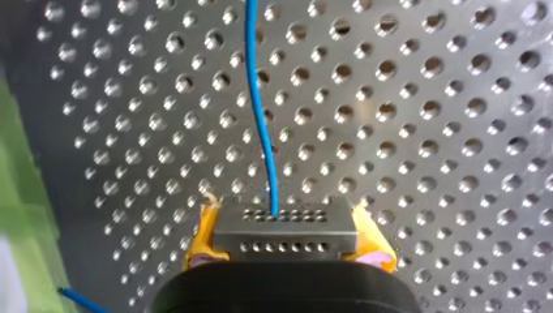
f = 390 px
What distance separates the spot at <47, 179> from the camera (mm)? 240 millimeters.
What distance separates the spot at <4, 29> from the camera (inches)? 8.0 inches.
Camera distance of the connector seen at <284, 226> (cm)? 11.4 centimeters.
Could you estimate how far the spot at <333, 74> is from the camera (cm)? 18.8 centimeters.
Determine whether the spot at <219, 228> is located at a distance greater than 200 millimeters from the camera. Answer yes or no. No.
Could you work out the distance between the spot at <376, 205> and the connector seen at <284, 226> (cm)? 11.1 centimeters.
